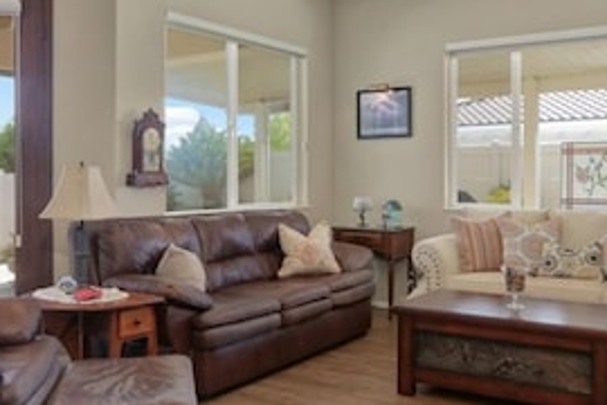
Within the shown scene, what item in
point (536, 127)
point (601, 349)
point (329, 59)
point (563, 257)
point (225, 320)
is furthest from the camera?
point (329, 59)

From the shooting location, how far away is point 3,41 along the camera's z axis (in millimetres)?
4226

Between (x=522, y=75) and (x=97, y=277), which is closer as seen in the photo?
(x=97, y=277)

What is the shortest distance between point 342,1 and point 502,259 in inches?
118

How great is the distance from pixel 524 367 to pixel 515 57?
295 cm

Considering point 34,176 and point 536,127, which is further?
point 536,127

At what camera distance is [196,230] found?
14.5ft

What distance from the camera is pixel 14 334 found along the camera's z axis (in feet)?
9.38

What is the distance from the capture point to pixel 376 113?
597 centimetres

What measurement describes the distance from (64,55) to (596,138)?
3.99 meters

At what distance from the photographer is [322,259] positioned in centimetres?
478

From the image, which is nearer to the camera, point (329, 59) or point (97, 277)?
point (97, 277)

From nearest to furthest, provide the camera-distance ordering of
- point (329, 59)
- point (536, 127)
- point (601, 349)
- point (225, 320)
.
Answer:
point (601, 349)
point (225, 320)
point (536, 127)
point (329, 59)

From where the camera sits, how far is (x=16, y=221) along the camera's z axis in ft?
13.9

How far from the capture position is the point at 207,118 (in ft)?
17.0

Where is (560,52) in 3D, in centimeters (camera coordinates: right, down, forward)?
(211, -122, 510)

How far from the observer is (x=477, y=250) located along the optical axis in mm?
4740

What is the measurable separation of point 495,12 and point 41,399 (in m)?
4.50

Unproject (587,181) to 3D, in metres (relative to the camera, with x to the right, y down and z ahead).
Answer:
(2.29, -0.18, 5.07)

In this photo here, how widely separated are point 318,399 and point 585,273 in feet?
6.84

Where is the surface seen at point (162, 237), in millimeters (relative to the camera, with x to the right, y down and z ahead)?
(-886, 214, 4183)

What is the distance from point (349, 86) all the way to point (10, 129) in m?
3.10

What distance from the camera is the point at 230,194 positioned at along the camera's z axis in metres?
5.34
